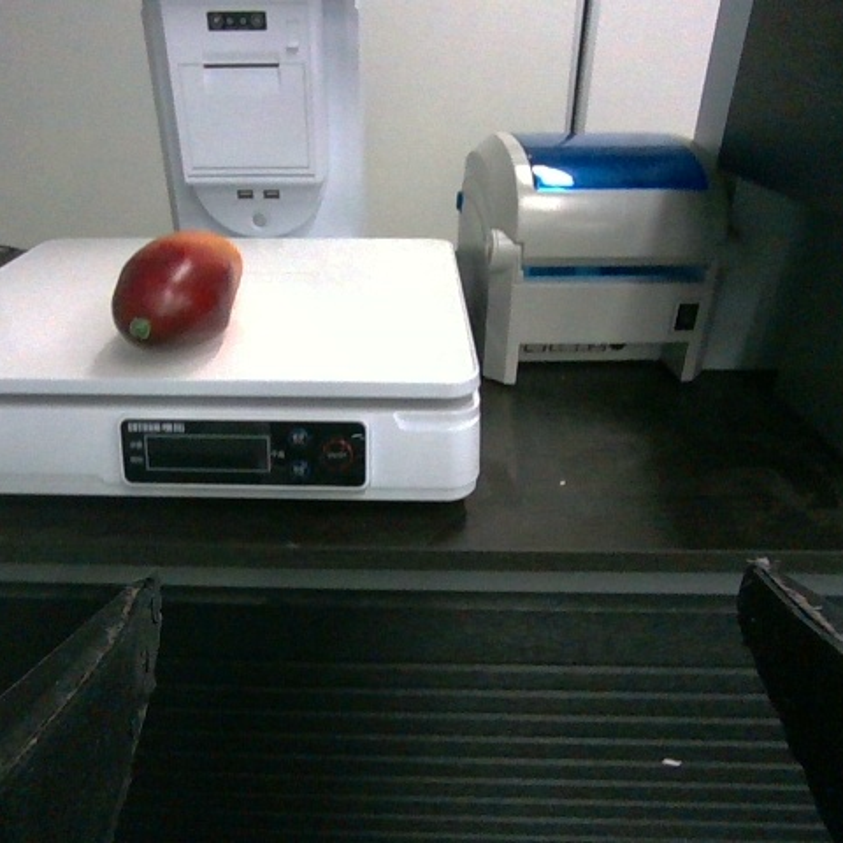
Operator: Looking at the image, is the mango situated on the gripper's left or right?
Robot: left
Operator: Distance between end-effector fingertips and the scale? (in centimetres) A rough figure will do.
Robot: 30
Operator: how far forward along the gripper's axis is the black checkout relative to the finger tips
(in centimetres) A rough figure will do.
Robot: 27
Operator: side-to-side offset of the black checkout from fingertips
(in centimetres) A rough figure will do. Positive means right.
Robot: 12
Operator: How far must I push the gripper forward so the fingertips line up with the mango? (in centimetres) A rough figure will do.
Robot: 28
